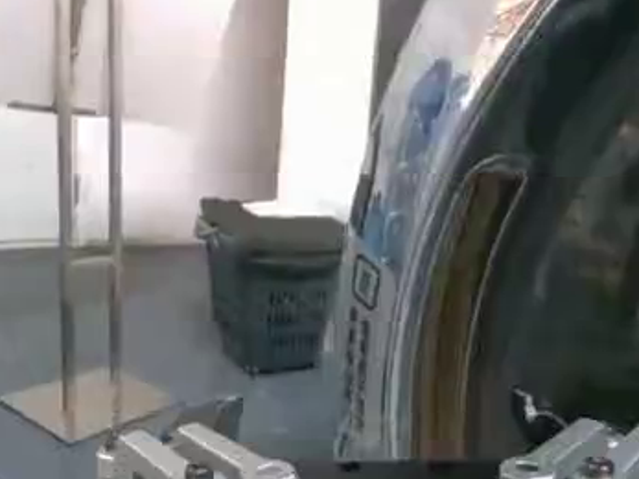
What's the camera's distance to the spot at pixel (139,397)? [m]
1.43 m.
How far is the spot at pixel (6,203) located from the spot at pixel (231,343)? [m]
1.80 m.
Which is more close to camera, the spot at pixel (231,343) or the spot at pixel (98,102)?
The spot at pixel (98,102).
What's the camera's distance to the spot at pixel (56,17)? [m]
1.24 m.
Tell me the distance from the viewpoint to the spot at pixel (304,212). [m]
1.67 m.
